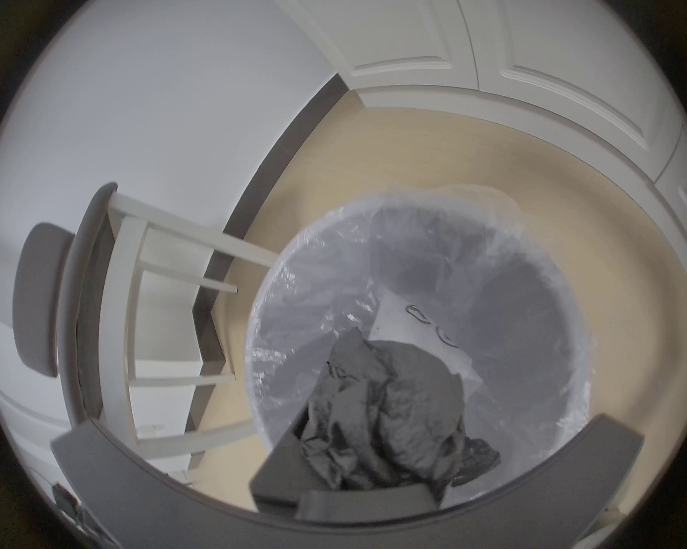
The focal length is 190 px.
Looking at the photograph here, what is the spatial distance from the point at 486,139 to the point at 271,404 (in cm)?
57.2

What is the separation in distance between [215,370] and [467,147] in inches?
41.81

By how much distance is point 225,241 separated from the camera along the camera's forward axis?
11.52 inches

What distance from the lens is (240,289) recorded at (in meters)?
0.64

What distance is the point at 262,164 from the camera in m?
0.59

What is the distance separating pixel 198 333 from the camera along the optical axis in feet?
2.06

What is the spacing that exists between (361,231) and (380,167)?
1.253ft

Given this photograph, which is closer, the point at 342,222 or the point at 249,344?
the point at 342,222

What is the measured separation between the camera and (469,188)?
29.1cm

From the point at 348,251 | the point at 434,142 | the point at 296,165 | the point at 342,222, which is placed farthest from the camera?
the point at 296,165

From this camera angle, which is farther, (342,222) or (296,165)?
(296,165)

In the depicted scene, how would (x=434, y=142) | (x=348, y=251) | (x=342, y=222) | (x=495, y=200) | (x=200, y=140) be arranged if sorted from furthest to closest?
(x=200, y=140) > (x=434, y=142) > (x=495, y=200) > (x=348, y=251) > (x=342, y=222)

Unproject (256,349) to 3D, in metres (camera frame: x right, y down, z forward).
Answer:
(-0.078, 0.065, 0.148)

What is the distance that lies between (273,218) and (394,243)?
1.939 feet

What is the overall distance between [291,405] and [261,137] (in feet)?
2.51

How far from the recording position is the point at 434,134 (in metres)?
0.35

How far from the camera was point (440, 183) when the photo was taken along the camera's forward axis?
0.33 m

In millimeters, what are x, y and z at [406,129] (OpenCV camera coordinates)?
(164, -385, 394)

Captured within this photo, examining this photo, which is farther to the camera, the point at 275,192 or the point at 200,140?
the point at 275,192

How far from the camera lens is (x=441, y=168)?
0.33 metres

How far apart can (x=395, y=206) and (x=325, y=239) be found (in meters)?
0.06

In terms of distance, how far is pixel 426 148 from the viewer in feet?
1.16

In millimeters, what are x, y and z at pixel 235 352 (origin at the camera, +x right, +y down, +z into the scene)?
(-397, 281, 589)
